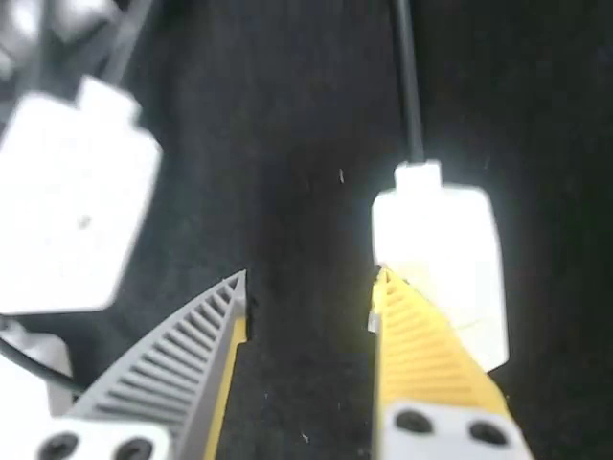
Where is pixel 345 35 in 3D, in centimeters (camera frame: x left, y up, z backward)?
(-1.3, 5.1, -11.8)

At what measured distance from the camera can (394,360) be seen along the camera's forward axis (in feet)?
0.306

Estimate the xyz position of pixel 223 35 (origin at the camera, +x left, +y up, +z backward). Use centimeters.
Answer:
(1.9, 5.0, -11.7)

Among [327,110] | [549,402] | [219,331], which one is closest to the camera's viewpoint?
[219,331]

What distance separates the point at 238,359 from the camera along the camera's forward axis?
141 mm

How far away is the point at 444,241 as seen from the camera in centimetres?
12.6

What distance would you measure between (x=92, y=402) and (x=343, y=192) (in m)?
0.082

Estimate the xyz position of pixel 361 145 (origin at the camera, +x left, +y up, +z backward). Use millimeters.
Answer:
(-19, 22, -125)

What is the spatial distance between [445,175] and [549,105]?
34 mm

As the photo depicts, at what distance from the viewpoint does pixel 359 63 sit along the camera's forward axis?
0.392ft

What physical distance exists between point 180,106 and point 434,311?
0.086m

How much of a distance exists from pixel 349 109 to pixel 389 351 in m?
0.066

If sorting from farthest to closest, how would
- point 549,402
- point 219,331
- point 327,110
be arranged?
point 549,402, point 327,110, point 219,331

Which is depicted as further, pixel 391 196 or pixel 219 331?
pixel 391 196

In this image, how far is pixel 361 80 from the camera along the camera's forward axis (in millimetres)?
121

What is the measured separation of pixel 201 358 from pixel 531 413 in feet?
0.399

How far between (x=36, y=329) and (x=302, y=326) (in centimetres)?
8.3

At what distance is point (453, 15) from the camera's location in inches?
4.61

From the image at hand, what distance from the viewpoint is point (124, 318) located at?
0.448ft

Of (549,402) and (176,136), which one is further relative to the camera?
(549,402)

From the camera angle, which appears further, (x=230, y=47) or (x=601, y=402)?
(x=601, y=402)

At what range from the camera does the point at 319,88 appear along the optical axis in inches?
4.76

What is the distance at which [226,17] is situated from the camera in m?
0.116
